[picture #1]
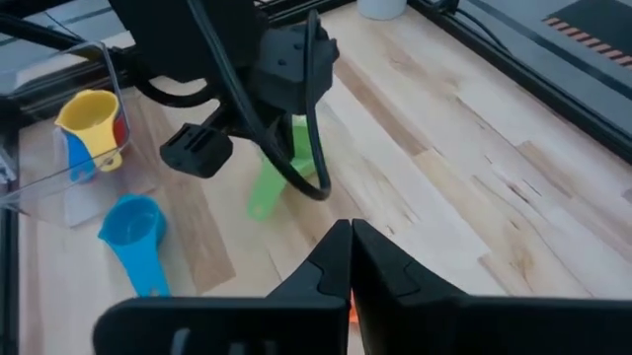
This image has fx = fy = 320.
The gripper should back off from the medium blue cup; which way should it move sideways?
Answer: Right.
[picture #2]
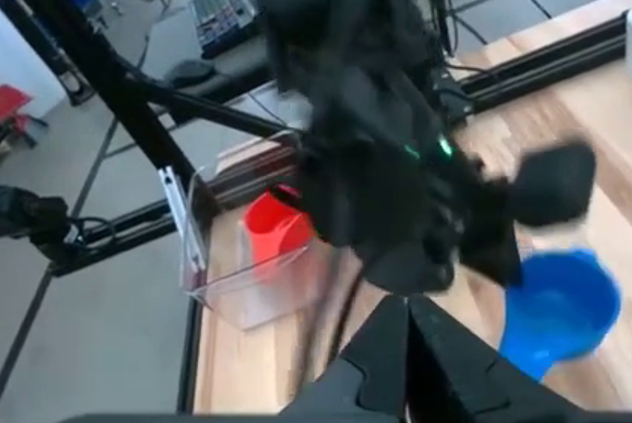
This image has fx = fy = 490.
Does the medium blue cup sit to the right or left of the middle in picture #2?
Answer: Right.
